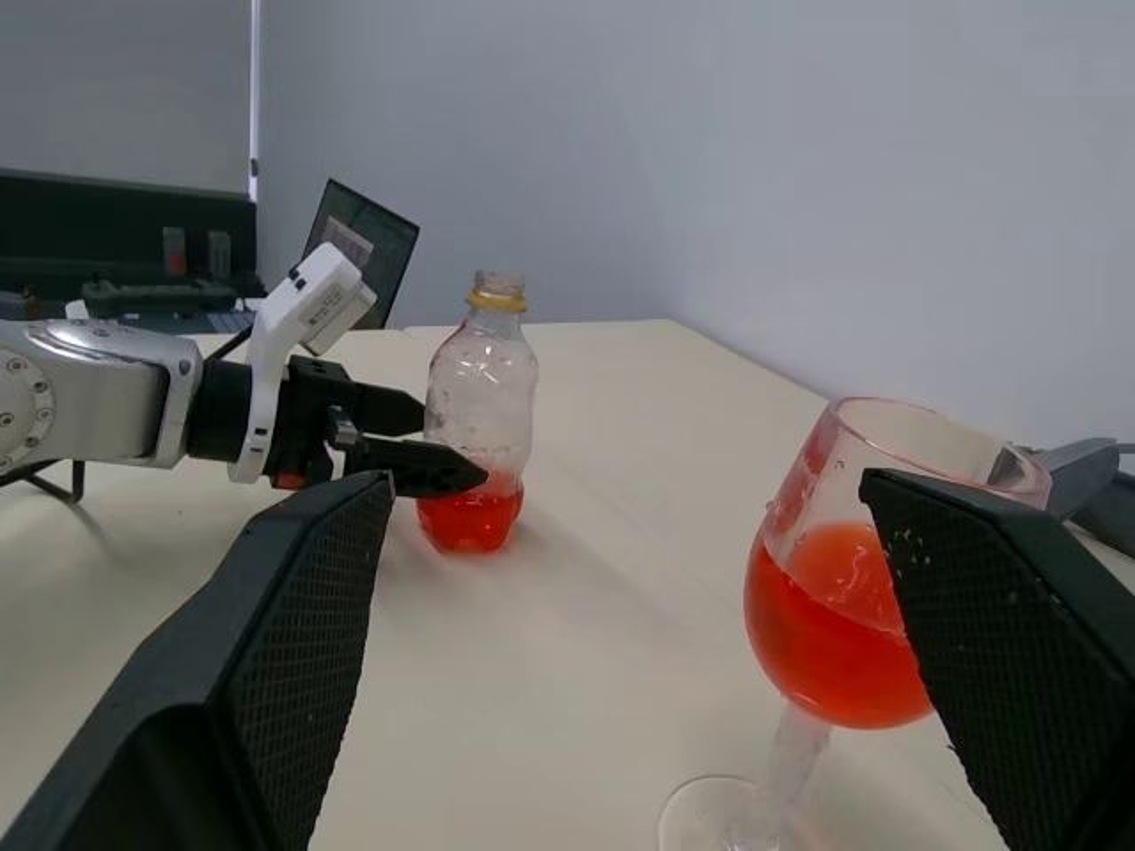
Prompt: What does the red drink at (470,522) measure lengthwise?
Response: 5.6 cm

Prompt: Guess how far the red drink at (470,522) is from the lens.
Response: 38.5 cm

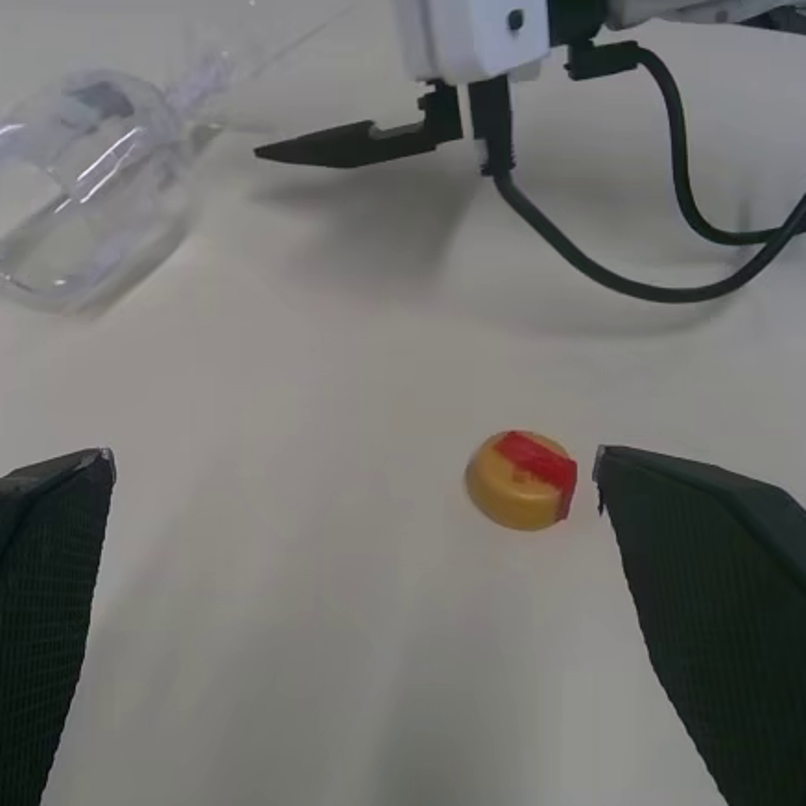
Prompt: Guess how far the yellow cap at (521,478) is from the lens.
Response: 21.1 cm

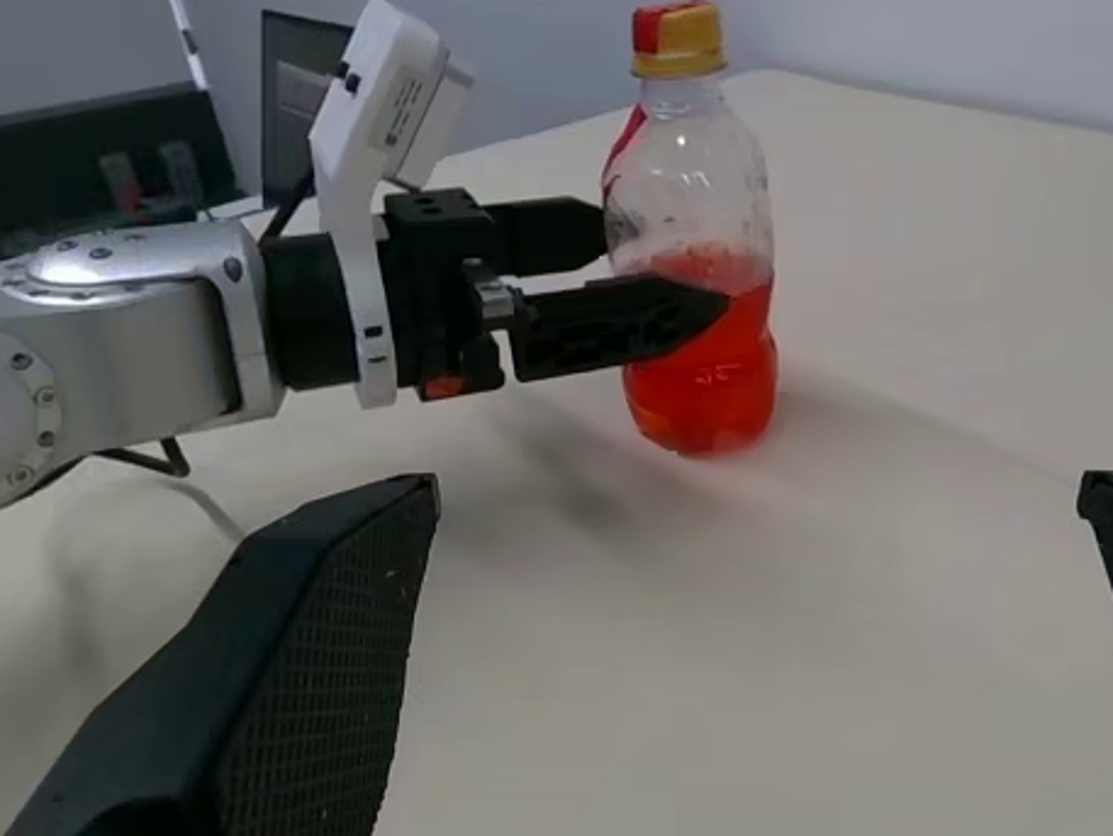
Prompt: Guess how far the bottle at (685,181) is from the lens.
Response: 31.3 cm

